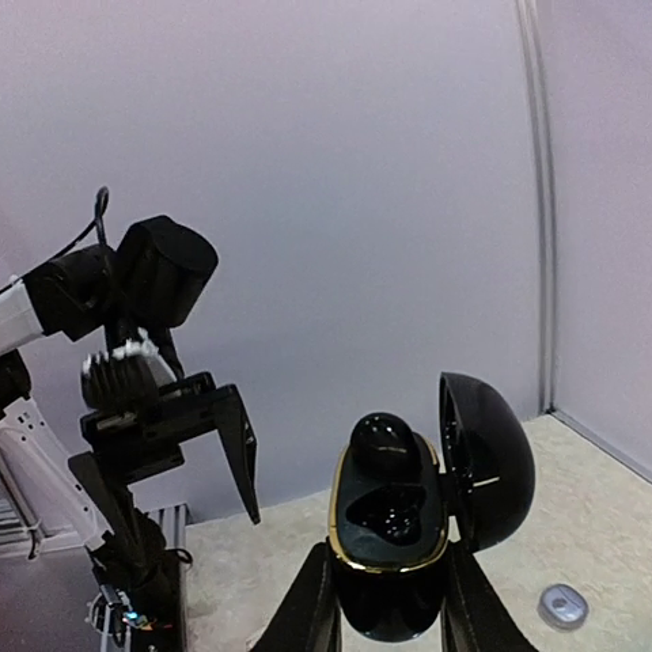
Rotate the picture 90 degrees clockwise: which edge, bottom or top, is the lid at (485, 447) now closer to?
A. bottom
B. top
A
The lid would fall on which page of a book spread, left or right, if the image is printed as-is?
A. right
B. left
A
